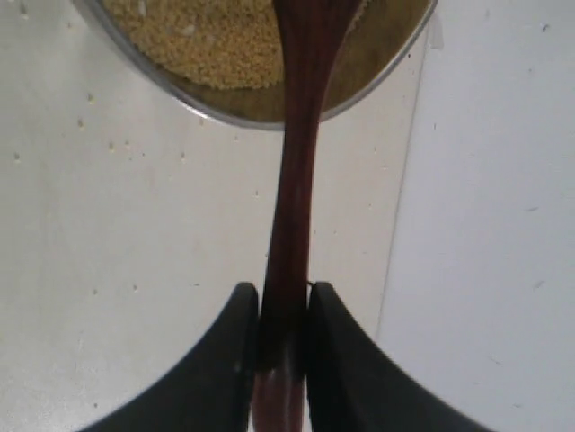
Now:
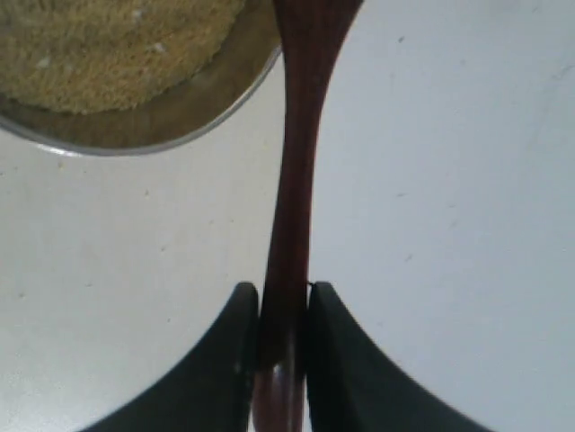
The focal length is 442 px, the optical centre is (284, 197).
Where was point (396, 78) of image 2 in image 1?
[534, 73]
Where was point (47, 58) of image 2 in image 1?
[192, 26]
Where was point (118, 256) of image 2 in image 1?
[223, 256]
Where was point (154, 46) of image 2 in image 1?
hidden
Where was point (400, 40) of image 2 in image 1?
[541, 29]
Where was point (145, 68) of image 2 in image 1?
[279, 47]
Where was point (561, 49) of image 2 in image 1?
out of view
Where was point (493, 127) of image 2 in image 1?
out of view
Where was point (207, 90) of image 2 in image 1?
[340, 70]
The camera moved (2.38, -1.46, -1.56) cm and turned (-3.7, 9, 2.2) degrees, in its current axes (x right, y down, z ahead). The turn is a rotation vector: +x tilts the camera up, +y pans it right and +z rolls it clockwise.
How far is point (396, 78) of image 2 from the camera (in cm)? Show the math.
In image 1: (534, 73)
Lens distortion: small
With the camera's turn undone = (534, 73) rotated by (3.7, -9, -2.2) degrees = (448, 44)
Parallax in x = 448 − 396 = 52 px
Pixels from centre = 448 − 284 = 164 px
Depth = (focal length × move right − pixels from centre × move ahead) ÷ parallax = (442 × 2.38 − 164 × (-1.56)) ÷ 52 = (1051.96 − (-255.84)) ÷ 52 = 1307.8 ÷ 52 = 25.1 cm
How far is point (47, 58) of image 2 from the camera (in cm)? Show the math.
In image 1: (192, 26)
Lens distortion: small
With the camera's turn undone = (192, 26) rotated by (3.7, -9, -2.2) degrees = (105, -12)
Parallax in y = -12 − 58 = -70 px
Pixels from centre = -12 − 197 = -209 px
Depth = (focal length × move down − pixels from centre × move ahead) ÷ parallax = (442 × (-1.46) − (-209) × (-1.56)) ÷ (-70) = (-645.32 − 326.04) ÷ (-70) = -971.36 ÷ (-70) = 13.9 cm
